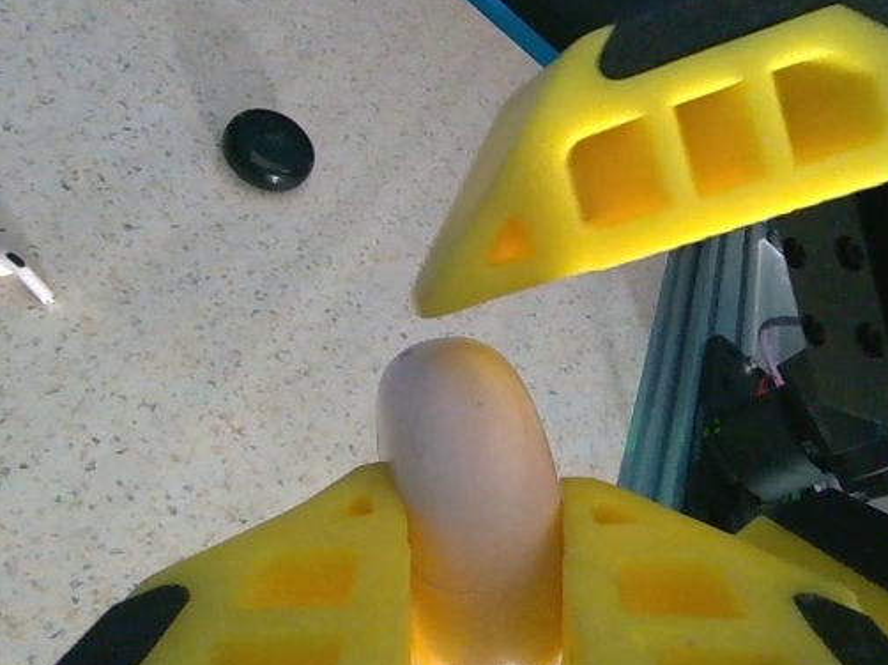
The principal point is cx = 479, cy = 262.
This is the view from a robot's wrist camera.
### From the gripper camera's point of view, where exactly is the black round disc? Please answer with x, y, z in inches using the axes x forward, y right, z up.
[14.2, -4.3, 2.3]

